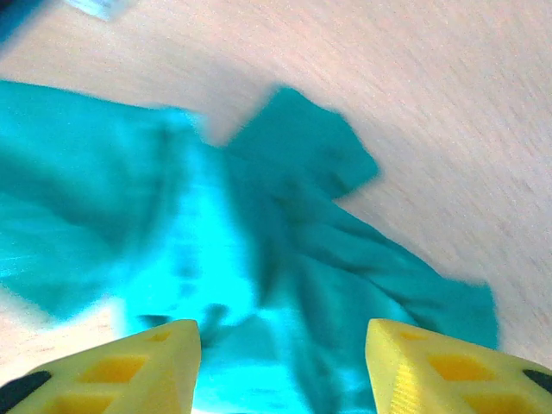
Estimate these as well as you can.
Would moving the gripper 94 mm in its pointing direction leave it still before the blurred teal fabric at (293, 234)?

Yes

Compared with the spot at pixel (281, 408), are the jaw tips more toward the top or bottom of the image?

Top

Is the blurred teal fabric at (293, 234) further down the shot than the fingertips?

No

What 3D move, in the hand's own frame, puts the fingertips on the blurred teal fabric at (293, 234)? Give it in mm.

Right 10 mm, down 54 mm, forward 148 mm

